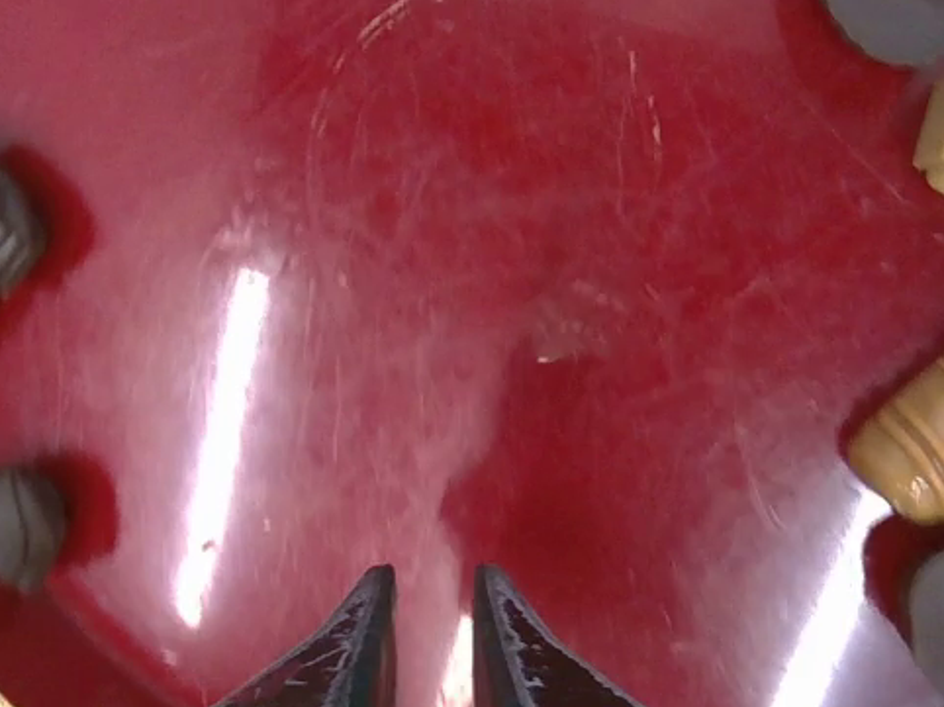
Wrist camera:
How far does the TCP still need to travel forward to reach the level of the red plate seen at (412,224) in inches?

2.6 inches.

What's the left-right separation from the fingertips to the red plate seen at (412,224) in inches?

Best guess: 0.2 inches left.

